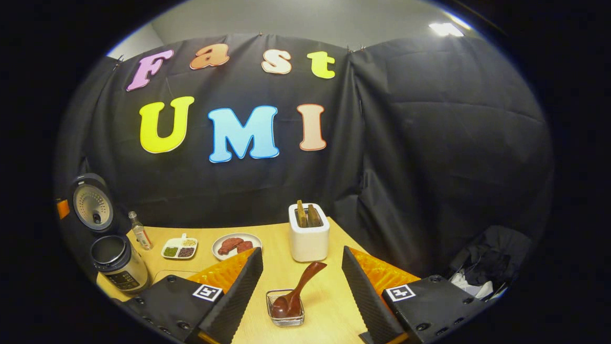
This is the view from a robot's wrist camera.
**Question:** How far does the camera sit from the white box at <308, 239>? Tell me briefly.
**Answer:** Close to 475 mm.

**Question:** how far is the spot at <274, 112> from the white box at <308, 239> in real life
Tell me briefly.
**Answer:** Somewhere around 733 mm.

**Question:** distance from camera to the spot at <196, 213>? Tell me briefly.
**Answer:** Its depth is about 737 mm.

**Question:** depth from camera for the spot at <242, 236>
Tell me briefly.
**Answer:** The depth is 625 mm.

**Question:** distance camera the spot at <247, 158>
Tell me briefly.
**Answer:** Maybe 822 mm.

